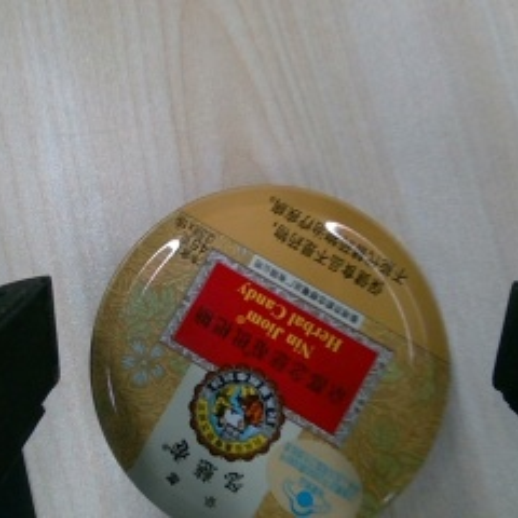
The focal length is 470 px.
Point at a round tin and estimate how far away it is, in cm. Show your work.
Pixel: (270, 344)
Edge pixels: (93, 351), (447, 351)
Size in pixels = 447 − 93 = 354 px
True size ≈ 6.9 cm
Distance = focal length × true size ÷ size in pixels = 470 × 6.9 ÷ 354 = 9.2 cm
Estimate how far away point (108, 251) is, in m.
0.117
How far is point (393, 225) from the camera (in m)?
0.115
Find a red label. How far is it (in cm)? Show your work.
Pixel: (247, 326)
Edge pixels: (197, 299), (354, 393)
Size in pixels = √((354 − 197)² + (393 − 299)²) = 183 px
True size ≈ 3.5 cm
Distance = focal length × true size ÷ size in pixels = 470 × 3.5 ÷ 183 = 9.0 cm
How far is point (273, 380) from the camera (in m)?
0.090
